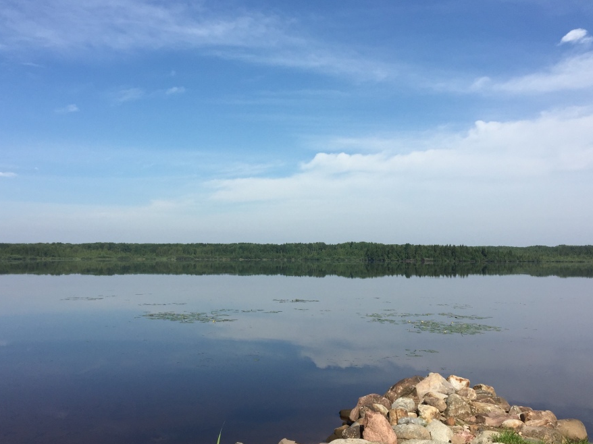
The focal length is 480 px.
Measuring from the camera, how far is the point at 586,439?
24.2 feet

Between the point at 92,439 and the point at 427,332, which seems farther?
the point at 427,332

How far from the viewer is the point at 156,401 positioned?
967 cm

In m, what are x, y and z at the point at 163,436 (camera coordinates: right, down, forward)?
(-2.23, 3.60, 8.03)

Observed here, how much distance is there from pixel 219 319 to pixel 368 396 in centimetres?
1131

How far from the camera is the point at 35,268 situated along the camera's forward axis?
183 feet

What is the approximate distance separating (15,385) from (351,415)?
731cm

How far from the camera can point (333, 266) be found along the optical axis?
7868cm

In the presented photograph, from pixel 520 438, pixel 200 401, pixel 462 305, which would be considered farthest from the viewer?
pixel 462 305

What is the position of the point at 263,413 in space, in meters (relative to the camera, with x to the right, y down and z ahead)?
(-0.65, 3.73, 9.35)

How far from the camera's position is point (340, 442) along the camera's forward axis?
22.1ft

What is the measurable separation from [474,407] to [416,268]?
62.3 metres

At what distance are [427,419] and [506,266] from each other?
79.0m

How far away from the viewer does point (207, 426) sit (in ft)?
28.1

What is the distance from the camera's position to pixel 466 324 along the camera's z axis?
62.7 feet

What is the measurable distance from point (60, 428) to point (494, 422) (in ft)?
23.5

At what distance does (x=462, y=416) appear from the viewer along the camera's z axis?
27.6 ft

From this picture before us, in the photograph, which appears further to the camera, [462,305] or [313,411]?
[462,305]

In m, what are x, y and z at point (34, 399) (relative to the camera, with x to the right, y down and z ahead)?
(-5.28, 3.58, 9.60)

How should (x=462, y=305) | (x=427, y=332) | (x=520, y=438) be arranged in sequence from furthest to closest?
(x=462, y=305) → (x=427, y=332) → (x=520, y=438)

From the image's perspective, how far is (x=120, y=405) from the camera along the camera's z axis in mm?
9359

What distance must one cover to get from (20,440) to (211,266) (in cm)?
6098

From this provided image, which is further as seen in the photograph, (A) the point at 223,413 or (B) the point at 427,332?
(B) the point at 427,332
